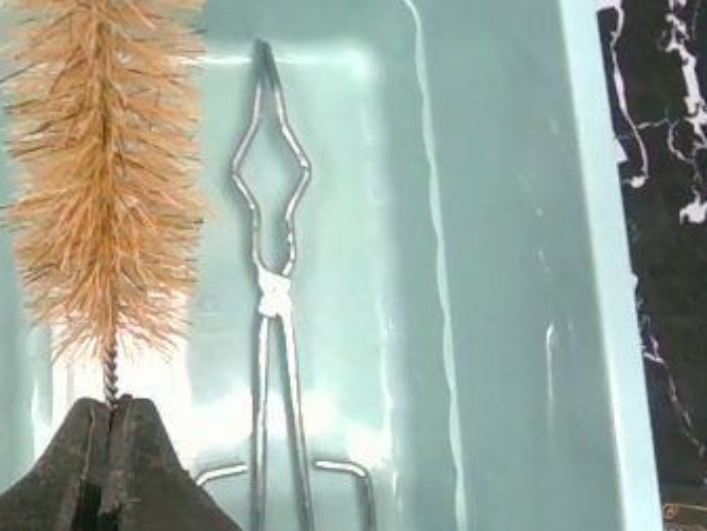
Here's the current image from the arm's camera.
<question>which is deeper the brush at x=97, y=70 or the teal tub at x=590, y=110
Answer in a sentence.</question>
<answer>The teal tub lies farther out.</answer>
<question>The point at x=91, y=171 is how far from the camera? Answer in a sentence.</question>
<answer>I'd say 12.1 centimetres.</answer>
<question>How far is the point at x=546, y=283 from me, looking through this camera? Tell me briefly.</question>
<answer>Approximately 31.0 centimetres.</answer>
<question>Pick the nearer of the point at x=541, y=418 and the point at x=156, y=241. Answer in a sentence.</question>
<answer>The point at x=156, y=241 is nearer the lens.</answer>
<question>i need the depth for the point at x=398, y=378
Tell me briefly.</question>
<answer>39.9 centimetres or so.</answer>
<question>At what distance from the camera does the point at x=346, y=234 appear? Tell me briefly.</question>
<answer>41.3 centimetres, roughly.</answer>
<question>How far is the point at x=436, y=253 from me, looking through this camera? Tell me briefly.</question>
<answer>About 38.8 centimetres.</answer>
